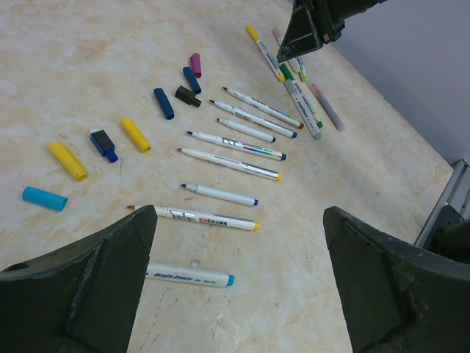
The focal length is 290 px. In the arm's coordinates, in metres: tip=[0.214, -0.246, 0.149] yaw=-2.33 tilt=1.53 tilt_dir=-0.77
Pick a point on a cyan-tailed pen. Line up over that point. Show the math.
Cyan-tailed pen: at (189, 275)
Spot straight below the gripper: (178, 287)
Offset right in the picture ≈ 0.007 m
Offset up in the picture ≈ 0.008 m
Picture right, in the arm's axes = (cos(yaw), sin(yaw)) = (cos(-2.33), sin(-2.33)) = (-0.688, -0.725)
Picture up, in the arm's axes = (-sin(yaw), cos(yaw)) = (0.725, -0.688)
Move = offset right * picture right + offset up * picture up = 0.007 * (-0.688, -0.725) + 0.008 * (0.725, -0.688) = (0.001, -0.011) m
Target = tip + move = (0.214, -0.246) + (0.001, -0.011) = (0.215, -0.257) m
Length of the move = sqrt(0.001^2 + (-0.011)^2) = 0.011 m
Lined up already (within 0.02 m)? 0.011 < 0.02, so yes
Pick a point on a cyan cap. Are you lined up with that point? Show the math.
Cyan cap: at (44, 198)
Spot straight below the gripper: (178, 287)
Offset right in the picture ≈ -0.123 m
Offset up in the picture ≈ 0.050 m
Picture right, in the arm's axes = (cos(yaw), sin(yaw)) = (cos(-2.33), sin(-2.33)) = (-0.688, -0.725)
Picture up, in the arm's axes = (-sin(yaw), cos(yaw)) = (0.725, -0.688)
Move = offset right * picture right + offset up * picture up = -0.123 * (-0.688, -0.725) + 0.050 * (0.725, -0.688) = (0.121, 0.055) m
Target = tip + move = (0.214, -0.246) + (0.121, 0.055) = (0.335, -0.191) m
Length of the move = sqrt(0.121^2 + 0.055^2) = 0.133 m
Lined up (within 0.02 m)? 0.133 >= 0.02, so no
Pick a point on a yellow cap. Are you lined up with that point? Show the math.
Yellow cap: at (67, 160)
Spot straight below the gripper: (178, 287)
Offset right in the picture ≈ -0.119 m
Offset up in the picture ≈ 0.089 m
Picture right, in the arm's axes = (cos(yaw), sin(yaw)) = (cos(-2.33), sin(-2.33)) = (-0.688, -0.725)
Picture up, in the arm's axes = (-sin(yaw), cos(yaw)) = (0.725, -0.688)
Move = offset right * picture right + offset up * picture up = -0.119 * (-0.688, -0.725) + 0.089 * (0.725, -0.688) = (0.146, 0.025) m
Target = tip + move = (0.214, -0.246) + (0.146, 0.025) = (0.360, -0.221) m
Length of the move = sqrt(0.146^2 + 0.025^2) = 0.148 m
Lined up (within 0.02 m)? 0.148 >= 0.02, so no
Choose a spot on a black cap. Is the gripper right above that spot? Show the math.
Black cap: at (187, 95)
Spot straight below the gripper: (178, 287)
Offset right in the picture ≈ -0.027 m, ignoring height (the point only appears right of the landing spot because of the viewpoint)
Offset up in the picture ≈ 0.226 m
Picture right, in the arm's axes = (cos(yaw), sin(yaw)) = (cos(-2.33), sin(-2.33)) = (-0.688, -0.725)
Picture up, in the arm's axes = (-sin(yaw), cos(yaw)) = (0.725, -0.688)
Move = offset right * picture right + offset up * picture up = -0.027 * (-0.688, -0.725) + 0.226 * (0.725, -0.688) = (0.182, -0.136) m
Target = tip + move = (0.214, -0.246) + (0.182, -0.136) = (0.396, -0.382) m
Length of the move = sqrt(0.182^2 + (-0.136)^2) = 0.227 m
Lined up (within 0.02 m)? 0.227 >= 0.02, so no
